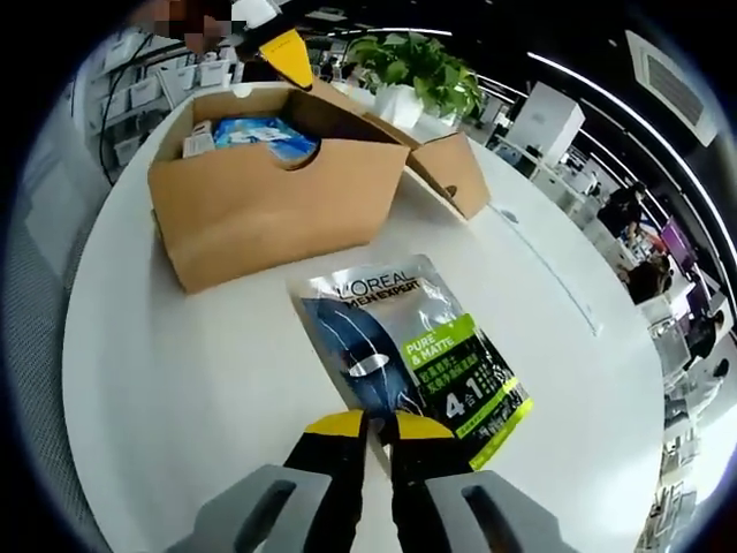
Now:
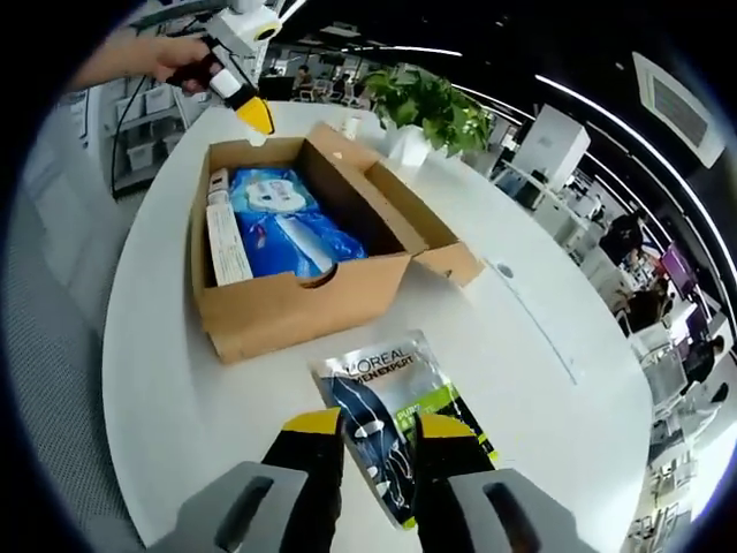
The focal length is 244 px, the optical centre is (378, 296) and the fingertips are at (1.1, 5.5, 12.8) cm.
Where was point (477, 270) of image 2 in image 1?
[484, 195]
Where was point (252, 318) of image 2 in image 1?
[220, 214]
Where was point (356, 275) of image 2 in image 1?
[345, 159]
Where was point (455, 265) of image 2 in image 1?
[459, 180]
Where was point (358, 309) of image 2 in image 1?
[349, 216]
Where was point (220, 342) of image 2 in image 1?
[180, 256]
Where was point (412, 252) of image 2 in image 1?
[411, 146]
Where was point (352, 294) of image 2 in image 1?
[341, 190]
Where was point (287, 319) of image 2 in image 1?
[262, 220]
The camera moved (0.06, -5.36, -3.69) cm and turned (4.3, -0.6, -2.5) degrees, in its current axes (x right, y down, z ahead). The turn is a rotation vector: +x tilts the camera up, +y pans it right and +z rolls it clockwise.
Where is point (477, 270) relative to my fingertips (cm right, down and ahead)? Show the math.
In image 1: (484, 195)
Lens distortion: too large to triangulate
Depth by eye ~ 27.0 cm
Right of the camera ~ 11.7 cm
Down from the camera ~ -3.1 cm
From the fingertips = (right, down, depth) - fingertips = (11.7, -3.1, 27.0) - (1.1, 5.5, 12.8) = (10.6, -8.6, 14.2) cm
Between the fingers? no
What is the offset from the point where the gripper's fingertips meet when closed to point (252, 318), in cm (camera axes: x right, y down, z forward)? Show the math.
In image 1: (220, 214)
Lens distortion: too large to triangulate
Depth by eye ~ 14.1 cm
Right of the camera ~ -8.0 cm
Down from the camera ~ 1.4 cm
From the fingertips = (right, down, depth) - fingertips = (-8.0, 1.4, 14.1) - (1.1, 5.5, 12.8) = (-9.1, -4.1, 1.3) cm
Between the fingers? no
